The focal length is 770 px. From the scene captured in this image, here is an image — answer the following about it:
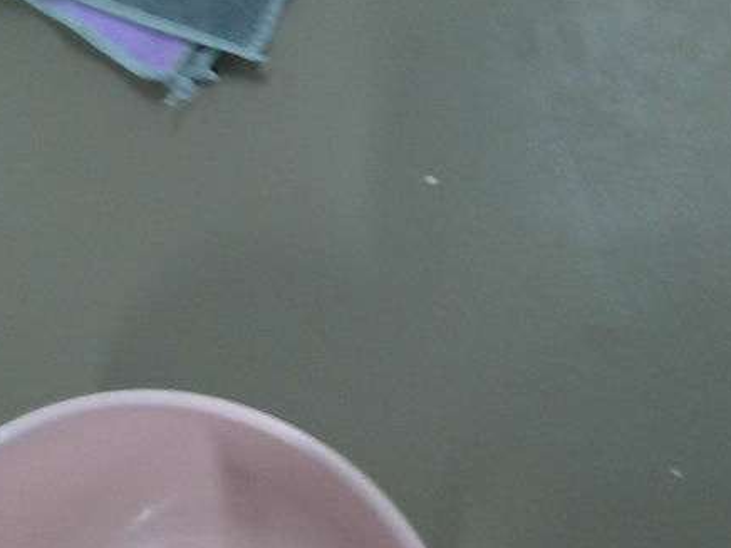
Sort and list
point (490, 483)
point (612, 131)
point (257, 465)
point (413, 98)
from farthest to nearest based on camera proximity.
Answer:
point (413, 98), point (612, 131), point (490, 483), point (257, 465)

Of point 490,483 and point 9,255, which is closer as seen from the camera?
point 490,483

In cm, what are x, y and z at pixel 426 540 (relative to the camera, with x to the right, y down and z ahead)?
(2.0, 9.0, 25.6)

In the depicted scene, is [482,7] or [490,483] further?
[482,7]

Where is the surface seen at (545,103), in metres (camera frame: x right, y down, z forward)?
(0.067, -0.063, 0.287)

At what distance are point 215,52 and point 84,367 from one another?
5.27 inches

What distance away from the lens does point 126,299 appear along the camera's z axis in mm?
304

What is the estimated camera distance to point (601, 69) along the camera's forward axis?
0.285m

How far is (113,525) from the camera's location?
0.721ft

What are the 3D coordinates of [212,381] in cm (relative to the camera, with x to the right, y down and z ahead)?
(-5.6, 4.0, 28.7)

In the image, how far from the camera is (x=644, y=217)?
0.267m

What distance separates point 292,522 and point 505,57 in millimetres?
186

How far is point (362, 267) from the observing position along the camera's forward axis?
0.286 m

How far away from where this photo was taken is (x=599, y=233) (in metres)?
0.269

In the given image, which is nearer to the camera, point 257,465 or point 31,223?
point 257,465

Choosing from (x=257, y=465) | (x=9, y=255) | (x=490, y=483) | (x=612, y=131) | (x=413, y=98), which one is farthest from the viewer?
(x=9, y=255)

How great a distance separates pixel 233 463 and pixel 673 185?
175 millimetres

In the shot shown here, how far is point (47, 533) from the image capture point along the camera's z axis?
211 millimetres

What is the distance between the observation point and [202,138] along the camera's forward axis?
31.5cm

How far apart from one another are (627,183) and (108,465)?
0.631 feet

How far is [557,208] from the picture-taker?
0.275 meters

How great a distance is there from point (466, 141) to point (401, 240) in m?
0.045

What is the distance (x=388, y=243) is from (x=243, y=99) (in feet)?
0.283
